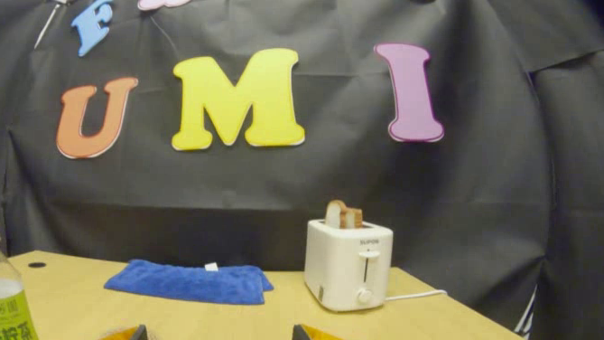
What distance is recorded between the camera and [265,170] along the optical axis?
708mm

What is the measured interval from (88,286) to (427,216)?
0.83 meters

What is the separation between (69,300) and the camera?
34.3 centimetres

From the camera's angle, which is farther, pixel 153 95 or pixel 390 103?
pixel 153 95

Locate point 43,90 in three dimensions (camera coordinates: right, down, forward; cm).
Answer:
(-94.6, -40.2, 73.6)

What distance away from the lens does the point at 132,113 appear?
0.74m

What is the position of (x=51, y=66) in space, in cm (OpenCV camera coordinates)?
(-95.1, -53.9, 76.6)

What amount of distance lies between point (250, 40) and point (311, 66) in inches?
8.22

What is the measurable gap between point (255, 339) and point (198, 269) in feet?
1.10

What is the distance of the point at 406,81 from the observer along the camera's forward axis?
0.68 m

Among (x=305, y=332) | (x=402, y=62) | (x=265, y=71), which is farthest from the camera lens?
(x=265, y=71)

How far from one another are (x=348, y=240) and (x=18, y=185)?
110.1 centimetres

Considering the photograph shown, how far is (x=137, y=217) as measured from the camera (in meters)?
0.67

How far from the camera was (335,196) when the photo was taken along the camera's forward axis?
0.70 m

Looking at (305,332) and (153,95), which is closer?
(305,332)

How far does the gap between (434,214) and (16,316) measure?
0.81 meters

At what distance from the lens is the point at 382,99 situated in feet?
2.29

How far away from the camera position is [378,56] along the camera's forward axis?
0.71 metres

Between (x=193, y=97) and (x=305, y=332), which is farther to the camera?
(x=193, y=97)

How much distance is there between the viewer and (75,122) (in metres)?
0.72

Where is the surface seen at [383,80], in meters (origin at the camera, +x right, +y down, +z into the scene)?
(0.224, -0.265, 0.702)

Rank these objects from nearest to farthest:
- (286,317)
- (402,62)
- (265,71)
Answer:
(286,317)
(402,62)
(265,71)

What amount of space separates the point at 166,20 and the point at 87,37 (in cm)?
37.6
